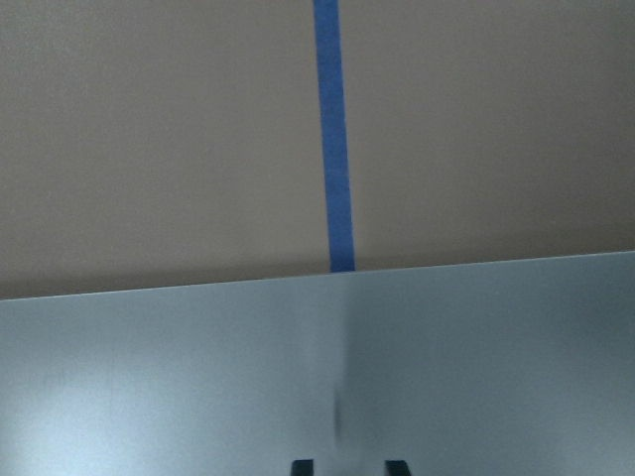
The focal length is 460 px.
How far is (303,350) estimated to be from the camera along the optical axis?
0.183m

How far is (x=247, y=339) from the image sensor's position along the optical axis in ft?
0.600

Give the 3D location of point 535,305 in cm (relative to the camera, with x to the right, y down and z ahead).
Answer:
(8.6, 2.6, 18.1)

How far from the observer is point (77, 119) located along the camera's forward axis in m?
0.194

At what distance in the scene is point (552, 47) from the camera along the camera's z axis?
0.628 feet

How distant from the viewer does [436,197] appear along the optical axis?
0.193 meters

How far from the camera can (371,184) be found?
19.3 centimetres

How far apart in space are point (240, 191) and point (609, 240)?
0.513 feet

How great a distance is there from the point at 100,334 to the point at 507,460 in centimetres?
16.9

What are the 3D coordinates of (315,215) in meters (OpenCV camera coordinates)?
(-0.001, -0.010, 0.194)

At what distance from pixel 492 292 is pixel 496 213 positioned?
0.034m

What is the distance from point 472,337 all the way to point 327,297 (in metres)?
0.059

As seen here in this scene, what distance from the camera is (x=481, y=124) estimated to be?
192mm

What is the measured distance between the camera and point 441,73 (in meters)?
0.192

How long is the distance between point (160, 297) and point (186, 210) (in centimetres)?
3.8

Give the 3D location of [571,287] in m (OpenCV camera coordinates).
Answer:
(0.100, 0.019, 0.181)

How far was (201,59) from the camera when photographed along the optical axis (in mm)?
193

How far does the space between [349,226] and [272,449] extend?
95 millimetres
